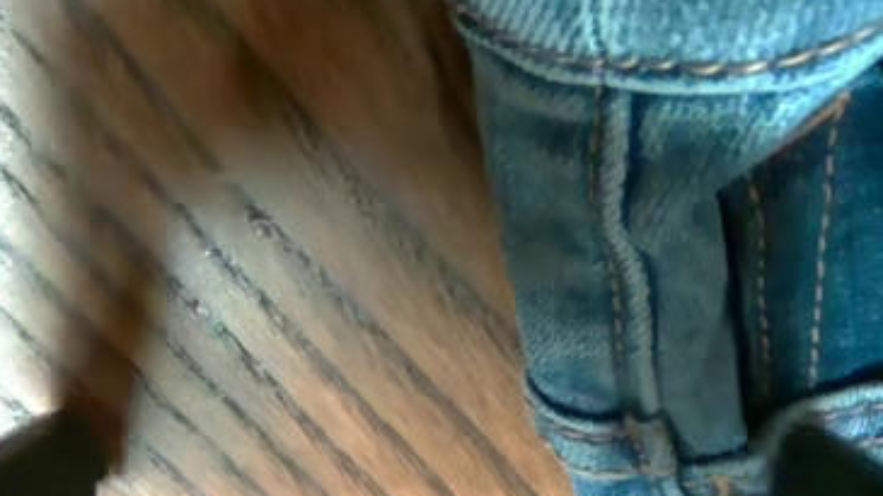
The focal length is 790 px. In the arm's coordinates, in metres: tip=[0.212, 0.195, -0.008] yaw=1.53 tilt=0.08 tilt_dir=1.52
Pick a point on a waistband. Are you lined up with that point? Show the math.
Waistband: pixel (680, 429)
Going straight down, the gripper lands at: (431, 427)
Error right in the picture ≈ 0.027 m
Error up in the picture ≈ 0.008 m
Picture right, in the arm's axes = (cos(yaw), sin(yaw)) = (cos(1.53), sin(1.53)) = (0.041, 0.999)
Picture up, in the arm's axes = (-sin(yaw), cos(yaw)) = (-0.999, 0.041)
Move = error right · picture right + error up · picture up = 0.027 · (0.041, 0.999) + 0.008 · (-0.999, 0.041) = (-0.007, 0.027) m
Target = tip + move = (0.212, 0.195) + (-0.007, 0.027) = (0.205, 0.222) m
Length of the move = √((-0.007)² + 0.027²) = 0.028 m
Lined up (within 0.02 m)? 0.028 ≥ 0.02, so no
